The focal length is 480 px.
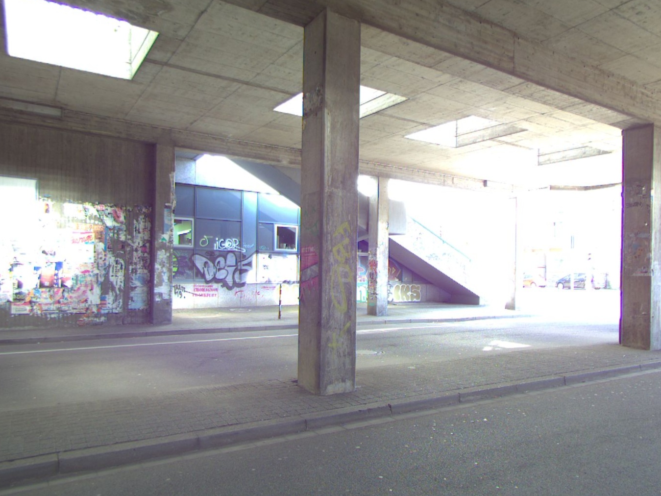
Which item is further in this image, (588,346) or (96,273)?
(96,273)

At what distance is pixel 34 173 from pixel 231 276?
7.43 m

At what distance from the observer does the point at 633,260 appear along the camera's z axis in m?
9.23

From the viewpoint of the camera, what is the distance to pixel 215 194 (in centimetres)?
1679

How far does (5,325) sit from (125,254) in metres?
2.96

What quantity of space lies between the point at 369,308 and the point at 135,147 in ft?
28.0

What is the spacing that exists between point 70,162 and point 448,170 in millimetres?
12210

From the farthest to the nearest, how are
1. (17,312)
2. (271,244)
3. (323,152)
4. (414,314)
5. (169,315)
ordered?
1. (271,244)
2. (414,314)
3. (169,315)
4. (17,312)
5. (323,152)

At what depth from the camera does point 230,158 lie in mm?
15495

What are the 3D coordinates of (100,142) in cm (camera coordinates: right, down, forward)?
(-560, -245, 1171)

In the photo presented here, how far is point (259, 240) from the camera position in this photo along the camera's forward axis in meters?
17.7

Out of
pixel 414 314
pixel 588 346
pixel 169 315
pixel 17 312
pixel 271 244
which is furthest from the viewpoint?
pixel 271 244

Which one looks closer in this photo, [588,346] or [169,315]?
[588,346]

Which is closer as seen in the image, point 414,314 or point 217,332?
point 217,332

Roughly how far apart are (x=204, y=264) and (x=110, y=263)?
4938mm

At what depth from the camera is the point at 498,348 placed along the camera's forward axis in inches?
338

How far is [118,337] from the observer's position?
10.0 metres

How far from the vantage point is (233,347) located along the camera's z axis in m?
8.67

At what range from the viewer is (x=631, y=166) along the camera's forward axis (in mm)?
9330

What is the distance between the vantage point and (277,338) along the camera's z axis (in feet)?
32.7

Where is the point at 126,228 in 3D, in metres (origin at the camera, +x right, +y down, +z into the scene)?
(-5.10, -0.48, 11.97)

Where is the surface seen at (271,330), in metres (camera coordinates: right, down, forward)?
(-1.44, 1.91, 11.60)

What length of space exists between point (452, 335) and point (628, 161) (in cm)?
475
